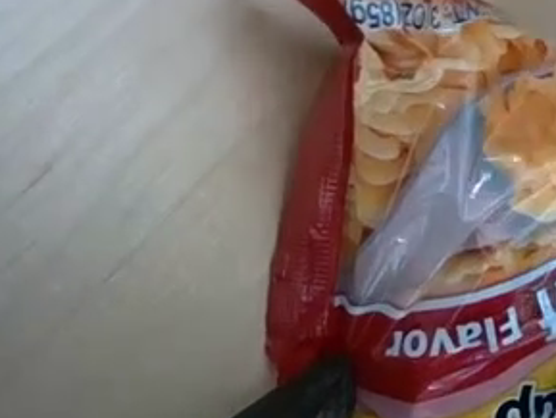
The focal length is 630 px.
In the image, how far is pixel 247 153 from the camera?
0.333 ft

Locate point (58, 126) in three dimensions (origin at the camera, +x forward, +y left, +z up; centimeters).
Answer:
(8.8, 2.7, 1.0)

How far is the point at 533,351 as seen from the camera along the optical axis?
3.79 inches

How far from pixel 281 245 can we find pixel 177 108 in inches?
1.03

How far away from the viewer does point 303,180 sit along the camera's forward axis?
4.07 inches

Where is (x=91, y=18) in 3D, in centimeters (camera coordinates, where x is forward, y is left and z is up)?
(9.0, 2.4, 2.5)

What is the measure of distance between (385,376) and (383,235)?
0.075ft

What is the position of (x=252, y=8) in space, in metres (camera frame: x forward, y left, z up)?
(0.102, 0.003, 0.031)

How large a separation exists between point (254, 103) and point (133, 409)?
0.049 meters

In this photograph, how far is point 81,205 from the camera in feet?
0.293

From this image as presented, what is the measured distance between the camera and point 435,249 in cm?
9.7

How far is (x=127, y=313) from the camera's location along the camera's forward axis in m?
0.092

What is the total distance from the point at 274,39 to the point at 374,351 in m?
0.052

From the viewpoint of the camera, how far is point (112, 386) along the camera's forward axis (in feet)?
0.299

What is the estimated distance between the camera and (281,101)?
105 mm

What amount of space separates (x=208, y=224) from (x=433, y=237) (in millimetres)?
35

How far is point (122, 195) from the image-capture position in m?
0.092

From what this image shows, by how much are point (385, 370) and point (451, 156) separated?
3.6cm
